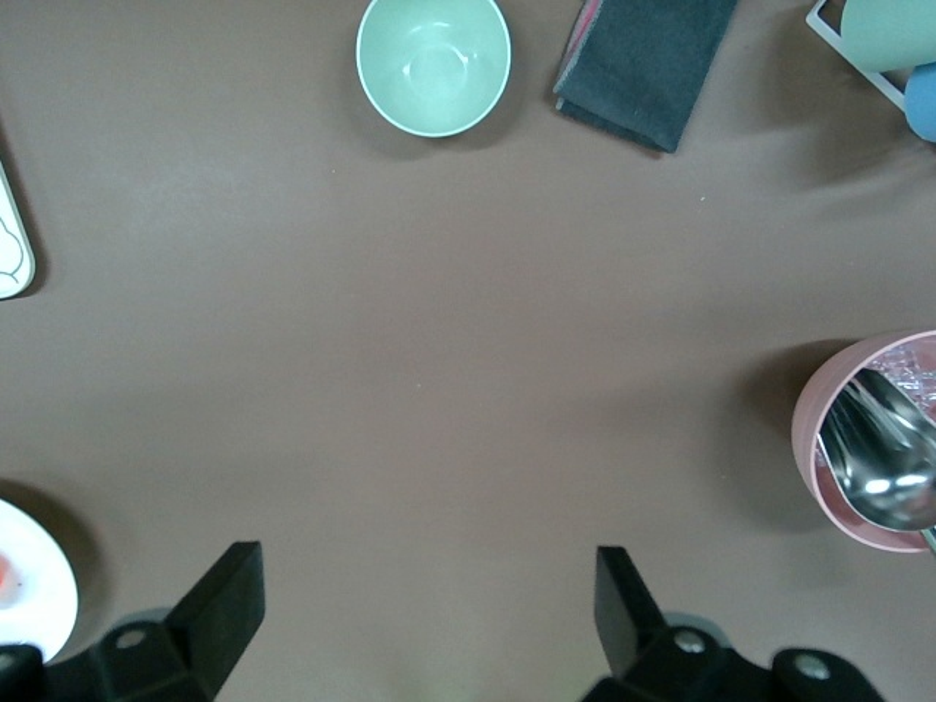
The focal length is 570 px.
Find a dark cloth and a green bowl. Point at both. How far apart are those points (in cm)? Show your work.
Dark cloth: pixel (644, 66), depth ≈ 46.7 cm
Green bowl: pixel (435, 60), depth ≈ 47.6 cm
Difference in the image plane ≈ 17.5 cm
Depth difference = 47.6 − 46.7 = 0.9 cm
Distance = √(difference in the image plane² + depth difference²) = √(17.5² + 0.9²) = 17.5 cm
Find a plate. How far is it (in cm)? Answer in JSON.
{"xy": [35, 578], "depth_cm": 59.2}
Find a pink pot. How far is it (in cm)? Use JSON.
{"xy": [819, 438], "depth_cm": 50.9}
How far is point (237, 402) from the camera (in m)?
0.558
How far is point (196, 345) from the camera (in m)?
0.545
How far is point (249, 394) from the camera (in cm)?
55.6
